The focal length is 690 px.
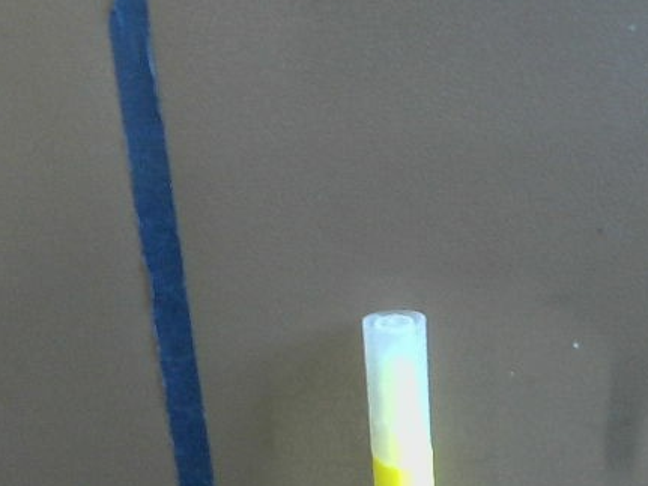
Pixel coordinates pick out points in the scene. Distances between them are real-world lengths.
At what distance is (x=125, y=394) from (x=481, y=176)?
0.109 m

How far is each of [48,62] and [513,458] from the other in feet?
0.503

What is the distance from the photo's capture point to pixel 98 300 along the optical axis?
0.184 meters

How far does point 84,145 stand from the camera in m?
0.176

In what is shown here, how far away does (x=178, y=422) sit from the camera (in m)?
0.189

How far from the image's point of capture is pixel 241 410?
186 mm

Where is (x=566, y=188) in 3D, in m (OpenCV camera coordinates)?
(0.058, -0.013, 0.164)

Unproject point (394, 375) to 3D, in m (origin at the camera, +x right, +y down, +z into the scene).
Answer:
(0.017, 0.032, 0.169)

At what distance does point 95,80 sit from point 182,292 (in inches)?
2.18

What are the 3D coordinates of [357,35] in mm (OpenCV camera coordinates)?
(8, -48, 163)

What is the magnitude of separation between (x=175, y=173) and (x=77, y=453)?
0.083m

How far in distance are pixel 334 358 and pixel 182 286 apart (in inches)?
1.69

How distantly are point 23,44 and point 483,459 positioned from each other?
15.5 cm

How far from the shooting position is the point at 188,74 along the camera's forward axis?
0.170m

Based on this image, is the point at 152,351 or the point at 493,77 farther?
the point at 152,351

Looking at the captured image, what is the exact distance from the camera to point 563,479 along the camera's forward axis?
0.590ft

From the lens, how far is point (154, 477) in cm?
19.3

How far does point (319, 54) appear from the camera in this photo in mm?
165

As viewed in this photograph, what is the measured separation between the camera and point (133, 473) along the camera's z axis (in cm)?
19.4

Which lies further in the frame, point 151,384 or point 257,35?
point 151,384

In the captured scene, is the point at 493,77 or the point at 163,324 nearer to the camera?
the point at 493,77
